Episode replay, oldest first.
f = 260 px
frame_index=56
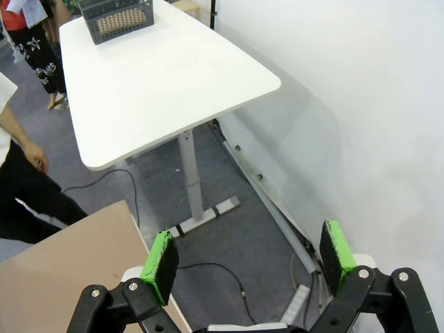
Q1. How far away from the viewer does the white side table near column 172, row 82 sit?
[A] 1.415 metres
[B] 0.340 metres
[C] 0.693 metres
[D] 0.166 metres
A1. C

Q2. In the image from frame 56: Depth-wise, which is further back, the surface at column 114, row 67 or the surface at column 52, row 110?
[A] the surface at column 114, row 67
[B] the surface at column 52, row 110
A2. B

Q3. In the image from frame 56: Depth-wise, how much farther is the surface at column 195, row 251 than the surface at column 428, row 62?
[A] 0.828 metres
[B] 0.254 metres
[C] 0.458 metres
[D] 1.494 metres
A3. A

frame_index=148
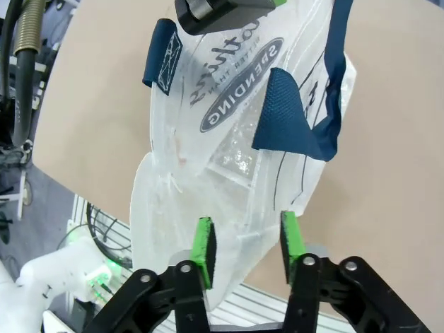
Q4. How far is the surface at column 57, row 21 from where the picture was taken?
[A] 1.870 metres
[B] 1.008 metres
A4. A

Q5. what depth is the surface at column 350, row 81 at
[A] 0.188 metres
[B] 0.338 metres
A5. B

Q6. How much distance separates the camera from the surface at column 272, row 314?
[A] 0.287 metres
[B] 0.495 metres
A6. B

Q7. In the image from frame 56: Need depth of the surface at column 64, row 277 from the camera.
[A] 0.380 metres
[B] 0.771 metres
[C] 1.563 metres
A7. A

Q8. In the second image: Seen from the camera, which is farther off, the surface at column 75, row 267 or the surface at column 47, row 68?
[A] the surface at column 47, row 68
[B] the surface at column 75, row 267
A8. A

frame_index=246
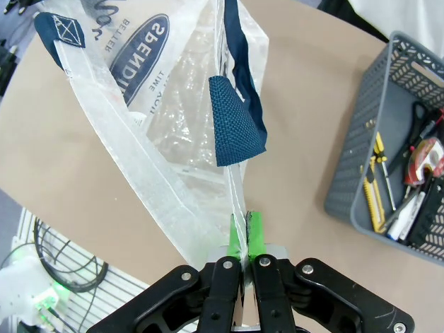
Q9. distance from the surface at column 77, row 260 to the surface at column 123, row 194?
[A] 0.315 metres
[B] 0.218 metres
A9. A

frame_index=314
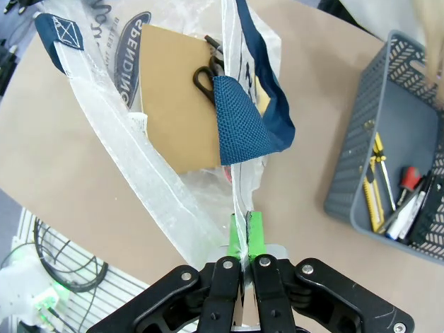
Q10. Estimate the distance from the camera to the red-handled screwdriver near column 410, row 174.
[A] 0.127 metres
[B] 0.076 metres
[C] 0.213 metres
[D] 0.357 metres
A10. D

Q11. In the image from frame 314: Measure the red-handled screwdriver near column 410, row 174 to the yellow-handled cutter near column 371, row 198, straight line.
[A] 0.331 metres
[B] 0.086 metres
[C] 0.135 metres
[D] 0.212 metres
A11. B

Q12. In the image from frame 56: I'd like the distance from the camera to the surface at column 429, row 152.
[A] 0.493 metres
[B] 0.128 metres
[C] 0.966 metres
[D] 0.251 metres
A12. A

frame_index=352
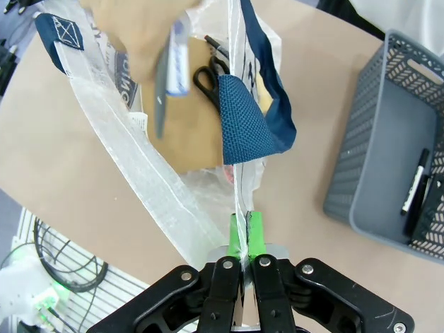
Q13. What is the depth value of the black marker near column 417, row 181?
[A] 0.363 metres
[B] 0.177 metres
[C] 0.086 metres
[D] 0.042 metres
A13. A

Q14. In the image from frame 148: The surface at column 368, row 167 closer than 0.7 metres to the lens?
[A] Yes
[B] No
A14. A

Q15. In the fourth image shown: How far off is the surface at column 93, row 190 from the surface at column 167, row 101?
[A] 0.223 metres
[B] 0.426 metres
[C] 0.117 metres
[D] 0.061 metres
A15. A

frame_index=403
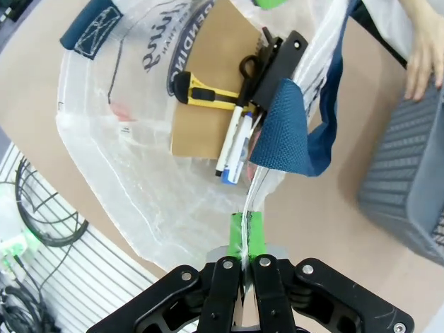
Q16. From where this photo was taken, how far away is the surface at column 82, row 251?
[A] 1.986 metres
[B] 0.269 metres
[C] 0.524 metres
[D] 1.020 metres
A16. C

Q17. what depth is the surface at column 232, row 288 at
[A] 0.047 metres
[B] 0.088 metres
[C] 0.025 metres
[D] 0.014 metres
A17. B

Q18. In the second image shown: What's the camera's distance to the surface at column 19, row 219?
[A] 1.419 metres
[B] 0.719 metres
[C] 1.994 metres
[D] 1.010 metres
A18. C

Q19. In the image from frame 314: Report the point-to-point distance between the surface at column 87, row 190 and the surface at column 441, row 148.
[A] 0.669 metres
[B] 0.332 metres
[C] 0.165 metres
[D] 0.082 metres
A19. A

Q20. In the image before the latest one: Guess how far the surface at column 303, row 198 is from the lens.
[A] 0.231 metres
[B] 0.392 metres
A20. B

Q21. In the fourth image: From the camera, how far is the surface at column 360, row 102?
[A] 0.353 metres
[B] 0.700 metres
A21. A

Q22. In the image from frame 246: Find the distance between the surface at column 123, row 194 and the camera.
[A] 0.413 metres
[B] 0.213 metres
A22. A

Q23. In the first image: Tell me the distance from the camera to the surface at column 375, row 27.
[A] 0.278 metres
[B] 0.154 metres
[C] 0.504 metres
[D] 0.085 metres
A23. C

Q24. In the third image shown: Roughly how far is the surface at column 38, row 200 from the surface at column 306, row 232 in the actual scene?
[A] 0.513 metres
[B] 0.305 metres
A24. A

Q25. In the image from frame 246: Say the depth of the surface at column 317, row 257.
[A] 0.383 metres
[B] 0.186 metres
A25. A

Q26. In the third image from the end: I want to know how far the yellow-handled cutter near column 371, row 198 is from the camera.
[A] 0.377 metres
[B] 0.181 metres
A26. A

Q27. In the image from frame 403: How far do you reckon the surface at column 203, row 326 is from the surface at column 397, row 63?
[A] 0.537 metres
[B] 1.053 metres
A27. A

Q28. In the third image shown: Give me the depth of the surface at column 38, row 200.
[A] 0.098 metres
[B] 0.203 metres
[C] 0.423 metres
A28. C

